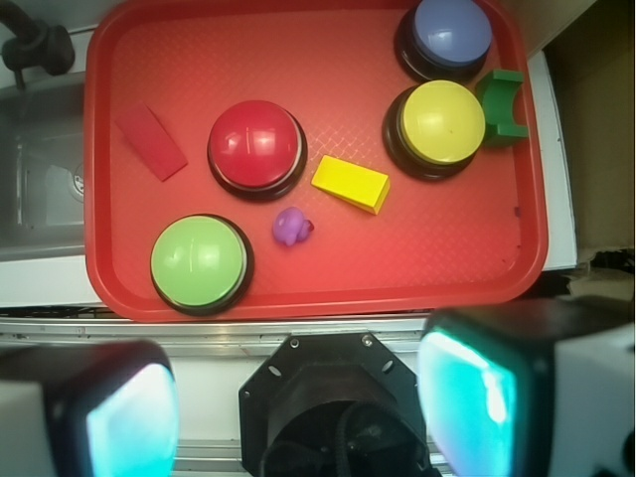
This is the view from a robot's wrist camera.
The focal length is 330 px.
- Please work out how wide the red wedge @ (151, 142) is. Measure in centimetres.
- roughly 3.1 centimetres
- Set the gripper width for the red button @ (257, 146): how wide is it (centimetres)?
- I'd say 7.8 centimetres.
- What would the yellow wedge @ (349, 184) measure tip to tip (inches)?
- Probably 2.6 inches.
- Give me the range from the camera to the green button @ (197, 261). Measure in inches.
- Close to 9.7 inches.
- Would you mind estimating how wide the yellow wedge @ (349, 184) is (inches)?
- I'd estimate 1.3 inches.
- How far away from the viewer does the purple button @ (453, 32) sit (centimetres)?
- Estimated at 27.5 centimetres.
